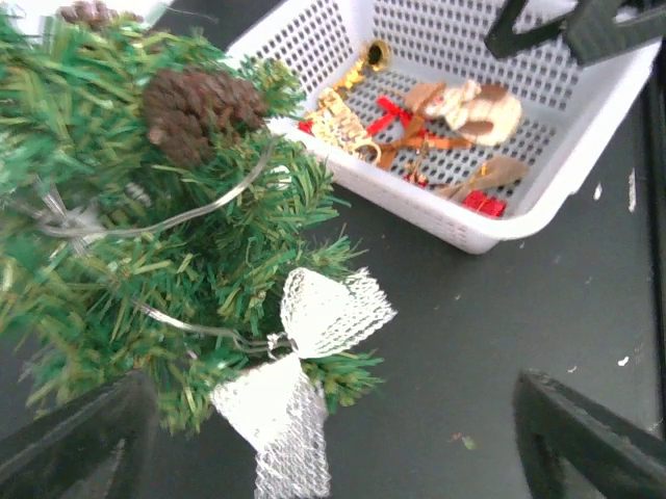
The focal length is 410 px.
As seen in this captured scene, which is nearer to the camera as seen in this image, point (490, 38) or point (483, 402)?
point (490, 38)

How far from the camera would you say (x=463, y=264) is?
0.37 meters

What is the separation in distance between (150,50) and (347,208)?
0.28 metres

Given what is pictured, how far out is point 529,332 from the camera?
0.33 metres

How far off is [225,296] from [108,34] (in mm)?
109

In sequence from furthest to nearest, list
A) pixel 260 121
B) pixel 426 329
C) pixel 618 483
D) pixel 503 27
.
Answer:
pixel 426 329 → pixel 503 27 → pixel 260 121 → pixel 618 483

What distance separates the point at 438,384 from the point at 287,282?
198mm

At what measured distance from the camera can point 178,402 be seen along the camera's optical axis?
6.78 inches

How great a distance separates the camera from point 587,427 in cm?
6.8

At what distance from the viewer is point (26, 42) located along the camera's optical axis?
0.421 ft

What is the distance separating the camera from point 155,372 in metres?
0.16

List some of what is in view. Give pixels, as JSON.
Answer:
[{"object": "white mesh bow", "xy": [318, 317]}]

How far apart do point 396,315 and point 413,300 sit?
20 millimetres

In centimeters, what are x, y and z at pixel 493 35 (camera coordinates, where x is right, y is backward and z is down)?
(8.5, -21.6, -11.5)

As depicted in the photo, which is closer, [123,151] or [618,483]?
[618,483]

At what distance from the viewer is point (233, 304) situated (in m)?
0.17

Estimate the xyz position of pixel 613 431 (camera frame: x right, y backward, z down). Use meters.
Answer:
(0.044, -0.064, 0.028)

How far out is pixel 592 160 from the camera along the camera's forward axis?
28.3 centimetres
